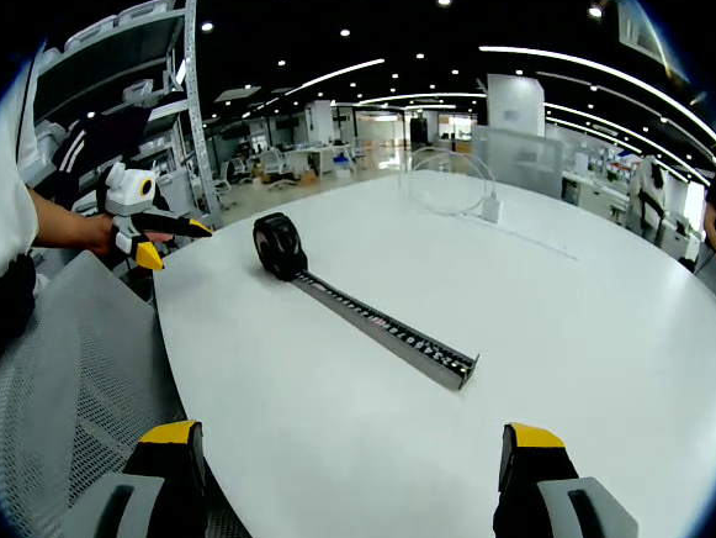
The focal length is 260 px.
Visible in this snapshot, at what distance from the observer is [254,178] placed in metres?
5.12

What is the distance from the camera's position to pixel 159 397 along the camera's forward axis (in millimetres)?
201

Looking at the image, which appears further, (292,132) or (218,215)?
(292,132)

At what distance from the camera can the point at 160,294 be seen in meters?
0.36

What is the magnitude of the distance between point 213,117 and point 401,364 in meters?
6.75

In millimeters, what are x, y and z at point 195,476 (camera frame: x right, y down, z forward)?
(-58, 71, 56)

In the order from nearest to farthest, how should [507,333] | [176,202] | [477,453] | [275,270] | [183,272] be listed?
1. [477,453]
2. [507,333]
3. [275,270]
4. [183,272]
5. [176,202]

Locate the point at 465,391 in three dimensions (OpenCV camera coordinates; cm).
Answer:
(8.6, 9.5, 17.8)

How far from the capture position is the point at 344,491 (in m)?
0.12

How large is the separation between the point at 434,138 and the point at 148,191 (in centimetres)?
639.5

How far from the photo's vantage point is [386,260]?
0.37m

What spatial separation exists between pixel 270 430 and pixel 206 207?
1.16m

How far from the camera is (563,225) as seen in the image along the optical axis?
484 millimetres

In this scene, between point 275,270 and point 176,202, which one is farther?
point 176,202

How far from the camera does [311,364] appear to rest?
217 millimetres

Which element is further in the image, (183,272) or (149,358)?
(183,272)

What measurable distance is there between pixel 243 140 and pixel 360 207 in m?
6.05

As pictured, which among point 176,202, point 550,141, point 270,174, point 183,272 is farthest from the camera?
point 270,174

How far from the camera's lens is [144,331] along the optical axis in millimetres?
265

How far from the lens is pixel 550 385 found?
0.542 ft

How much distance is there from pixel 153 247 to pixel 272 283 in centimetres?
17.1

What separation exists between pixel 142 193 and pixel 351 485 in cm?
42.9

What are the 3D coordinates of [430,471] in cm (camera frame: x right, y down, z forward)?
(4.8, 12.9, 12.6)
